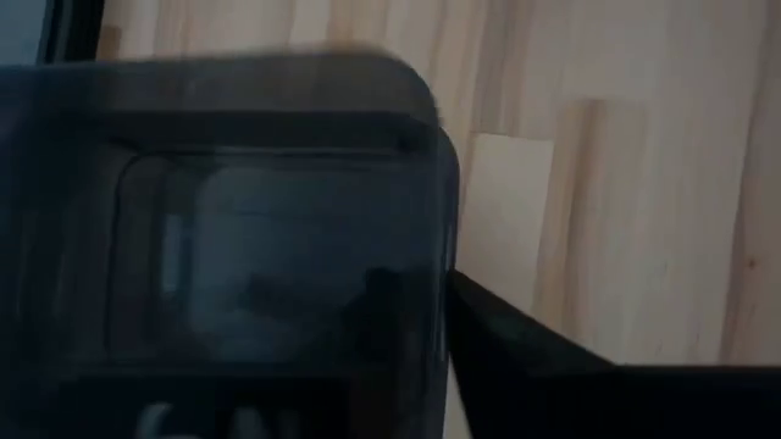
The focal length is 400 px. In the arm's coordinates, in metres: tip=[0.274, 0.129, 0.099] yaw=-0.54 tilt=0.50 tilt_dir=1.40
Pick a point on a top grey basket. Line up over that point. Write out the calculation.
Top grey basket: at (244, 244)
Where the gripper would land: (450, 280)
Offset right in the image ≈ -0.105 m
Offset up in the image ≈ 0.019 m
Image right, in the arm's axes = (cos(yaw), sin(yaw)) = (cos(-0.54), sin(-0.54)) = (0.858, -0.514)
Image up, in the arm's axes = (-sin(yaw), cos(yaw)) = (0.514, 0.858)
Move = offset right * image right + offset up * image up = -0.105 * (0.858, -0.514) + 0.019 * (0.514, 0.858) = (-0.080, 0.070) m
Target = tip + move = (0.274, 0.129) + (-0.080, 0.070) = (0.194, 0.199) m
Length of the move = sqrt((-0.080)^2 + 0.070^2) = 0.106 m
Lined up before the move (within 0.02 m)? 0.106 >= 0.02, so no
